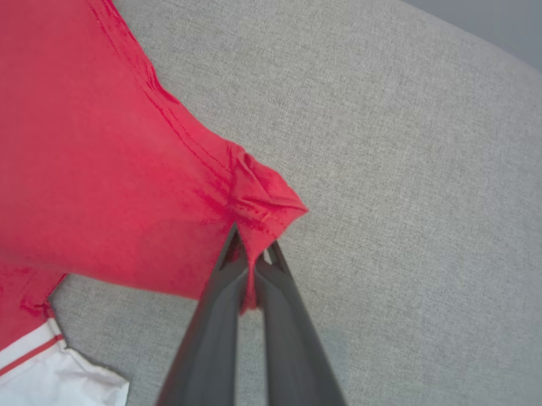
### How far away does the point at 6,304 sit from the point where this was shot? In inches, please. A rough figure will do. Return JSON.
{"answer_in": 6}

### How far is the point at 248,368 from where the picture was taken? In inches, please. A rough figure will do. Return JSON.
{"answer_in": 7}

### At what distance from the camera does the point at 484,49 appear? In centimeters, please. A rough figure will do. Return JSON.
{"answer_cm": 27}

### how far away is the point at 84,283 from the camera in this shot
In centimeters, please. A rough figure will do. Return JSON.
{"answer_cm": 16}

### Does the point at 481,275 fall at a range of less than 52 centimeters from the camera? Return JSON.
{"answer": true}

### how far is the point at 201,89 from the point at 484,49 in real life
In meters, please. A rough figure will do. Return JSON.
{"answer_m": 0.26}

